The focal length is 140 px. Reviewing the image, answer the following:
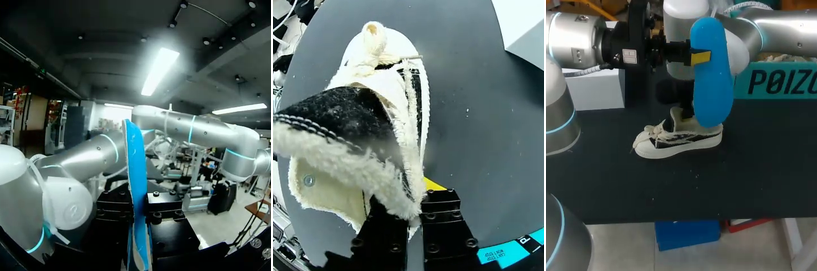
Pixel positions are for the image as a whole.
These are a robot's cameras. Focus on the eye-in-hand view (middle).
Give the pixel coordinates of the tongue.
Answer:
(339,113)

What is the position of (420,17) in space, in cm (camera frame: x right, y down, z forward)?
(1.5, -17.4, 14.7)

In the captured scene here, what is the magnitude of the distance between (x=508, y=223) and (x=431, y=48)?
0.327 metres

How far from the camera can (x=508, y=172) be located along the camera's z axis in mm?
161

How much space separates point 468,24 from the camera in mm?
144

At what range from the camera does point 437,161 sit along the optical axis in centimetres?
16.3

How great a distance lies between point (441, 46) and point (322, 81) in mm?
175

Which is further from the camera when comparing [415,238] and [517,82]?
[415,238]

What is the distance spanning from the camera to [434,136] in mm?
160

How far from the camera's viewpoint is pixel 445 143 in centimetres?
16.1

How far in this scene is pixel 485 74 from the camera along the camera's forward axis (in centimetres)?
15.1

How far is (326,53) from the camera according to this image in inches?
6.15

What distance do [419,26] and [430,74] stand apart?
0.080m

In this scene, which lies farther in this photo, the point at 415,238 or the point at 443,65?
the point at 415,238

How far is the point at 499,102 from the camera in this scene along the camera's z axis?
154 millimetres

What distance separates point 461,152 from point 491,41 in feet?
0.579

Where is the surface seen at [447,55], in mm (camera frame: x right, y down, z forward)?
(50, -104, 151)
